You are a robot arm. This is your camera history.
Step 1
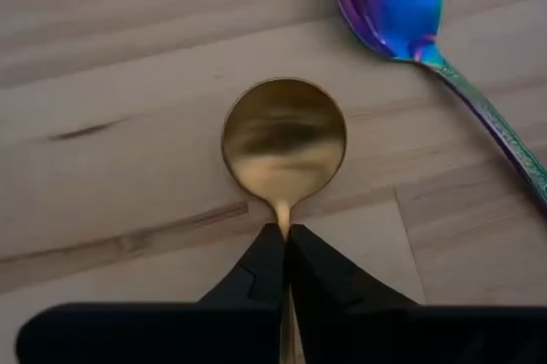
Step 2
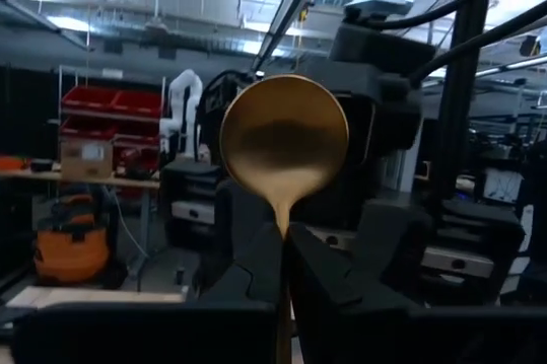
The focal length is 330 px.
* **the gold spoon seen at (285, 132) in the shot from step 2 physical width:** 4.3 cm
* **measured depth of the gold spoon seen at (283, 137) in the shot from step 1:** 10.7 cm
